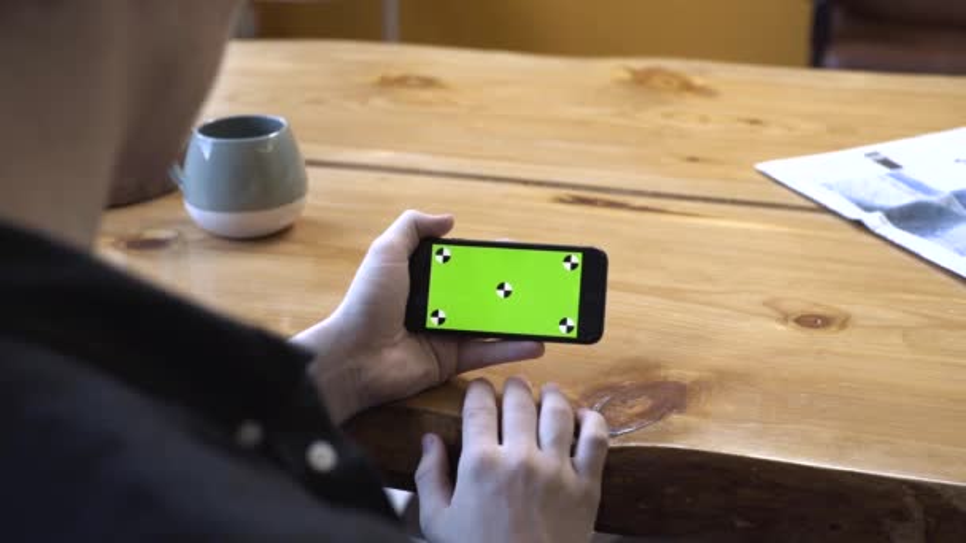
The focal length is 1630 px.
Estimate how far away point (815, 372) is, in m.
1.116
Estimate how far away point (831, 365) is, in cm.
112.2
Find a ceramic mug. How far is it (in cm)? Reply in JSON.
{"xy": [243, 177], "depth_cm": 130.8}
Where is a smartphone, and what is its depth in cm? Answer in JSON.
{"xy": [507, 291], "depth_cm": 113.7}
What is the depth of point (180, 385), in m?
0.773
